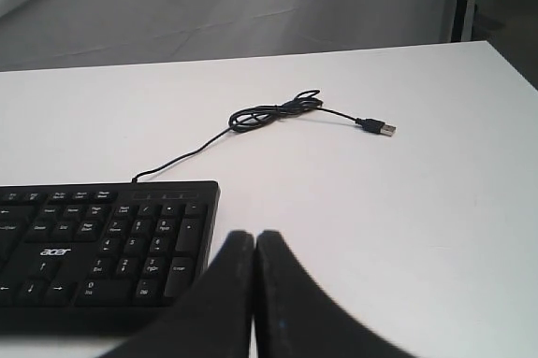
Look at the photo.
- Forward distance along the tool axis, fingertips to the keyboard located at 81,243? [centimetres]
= 20.7
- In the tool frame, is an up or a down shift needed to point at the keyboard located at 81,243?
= down
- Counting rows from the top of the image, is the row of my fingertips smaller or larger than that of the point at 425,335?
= smaller
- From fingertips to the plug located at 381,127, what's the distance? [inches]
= 15.3
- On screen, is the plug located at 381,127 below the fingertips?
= no
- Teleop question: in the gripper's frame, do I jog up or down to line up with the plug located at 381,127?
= down
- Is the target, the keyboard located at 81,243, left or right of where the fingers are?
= left
